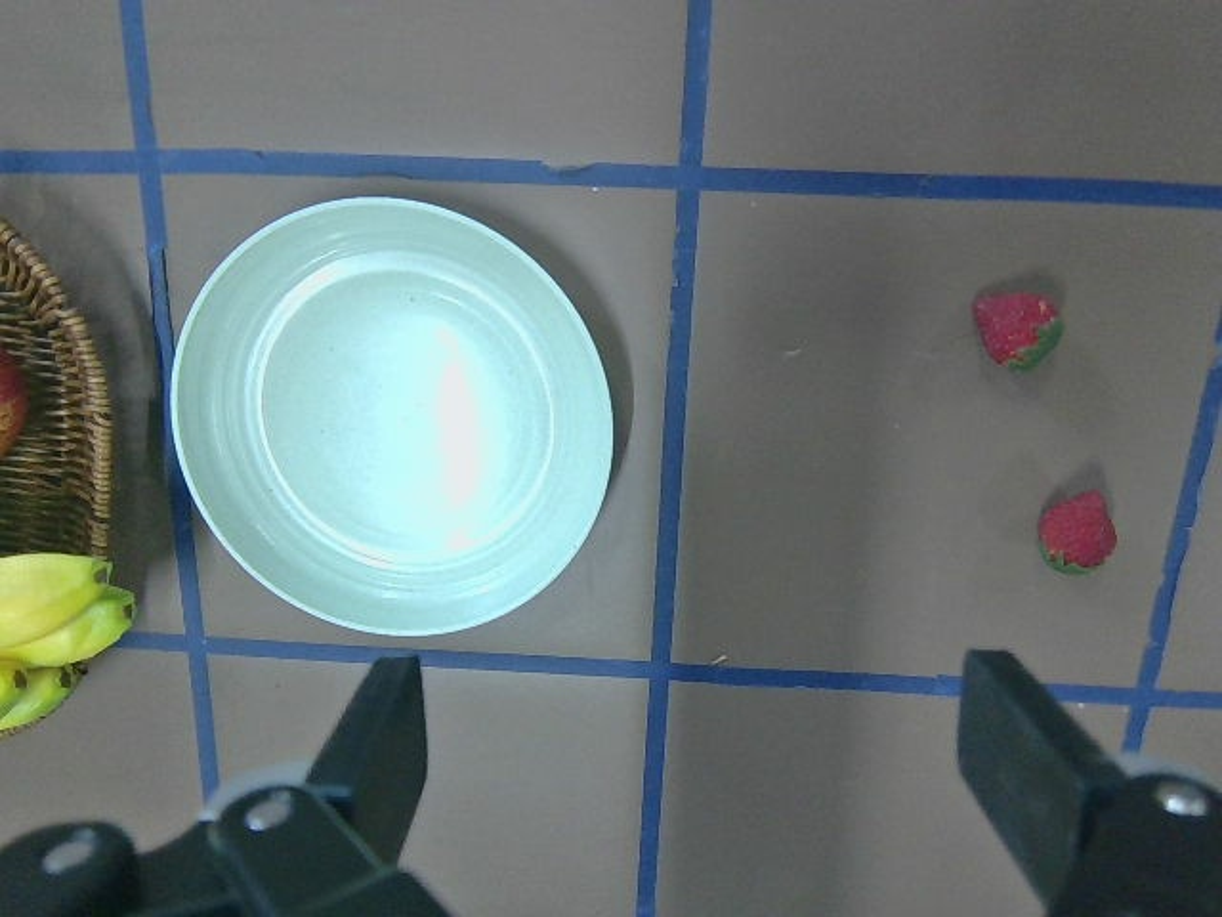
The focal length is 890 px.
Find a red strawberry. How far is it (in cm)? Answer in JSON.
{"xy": [1075, 530], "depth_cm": 39.2}
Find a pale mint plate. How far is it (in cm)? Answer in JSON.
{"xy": [392, 405], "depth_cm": 40.8}
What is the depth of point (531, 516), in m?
0.413
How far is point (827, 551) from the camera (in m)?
0.424
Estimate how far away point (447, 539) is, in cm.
42.2
